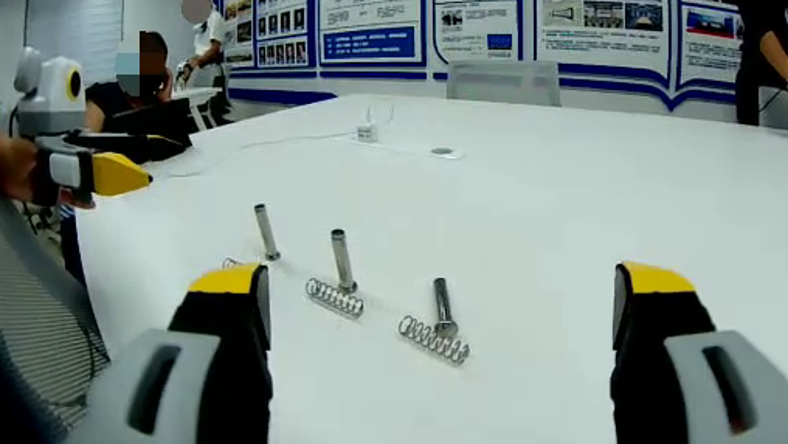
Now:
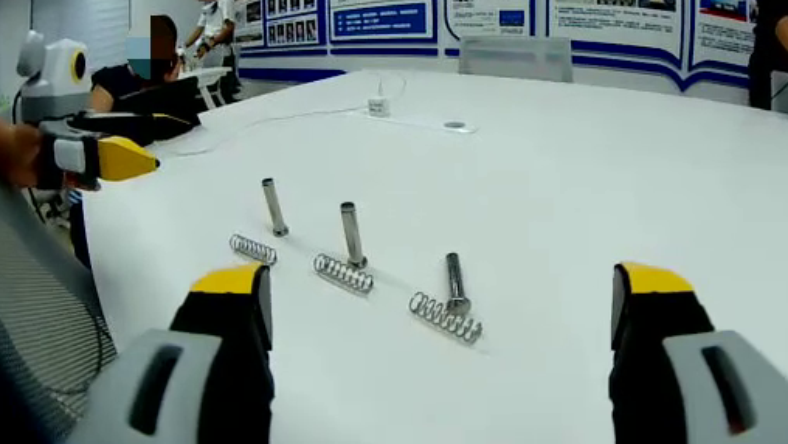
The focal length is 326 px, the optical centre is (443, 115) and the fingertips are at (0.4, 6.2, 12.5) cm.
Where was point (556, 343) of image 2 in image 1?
[542, 364]
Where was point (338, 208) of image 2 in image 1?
[329, 235]
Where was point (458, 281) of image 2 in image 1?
[446, 305]
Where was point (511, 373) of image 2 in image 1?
[498, 392]
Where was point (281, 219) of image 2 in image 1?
[273, 244]
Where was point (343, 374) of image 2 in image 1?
[336, 394]
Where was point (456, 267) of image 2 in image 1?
[443, 291]
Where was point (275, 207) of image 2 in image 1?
[267, 232]
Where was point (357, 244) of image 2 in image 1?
[347, 269]
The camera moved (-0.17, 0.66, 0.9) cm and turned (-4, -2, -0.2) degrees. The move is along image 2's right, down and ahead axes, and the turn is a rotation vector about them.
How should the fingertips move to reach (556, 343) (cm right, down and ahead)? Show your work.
Same point in image 1: (542, 364)
Lens distortion: too large to triangulate
Depth ~ 16.0 cm
Right of the camera ~ 7.1 cm
Down from the camera ~ 14.4 cm
From the fingertips = (right, down, depth) - fingertips = (7.1, 14.4, 16.0) - (0.4, 6.2, 12.5) = (6.7, 8.2, 3.5) cm
Between the fingers? no
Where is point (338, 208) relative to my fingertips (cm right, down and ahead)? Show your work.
Same point in image 1: (329, 235)
Lens distortion: too large to triangulate
Depth ~ 32.8 cm
Right of the camera ~ -11.2 cm
Down from the camera ~ 10.0 cm
From the fingertips = (right, down, depth) - fingertips = (-11.2, 10.0, 32.8) - (0.4, 6.2, 12.5) = (-11.6, 3.8, 20.3) cm
Between the fingers? no
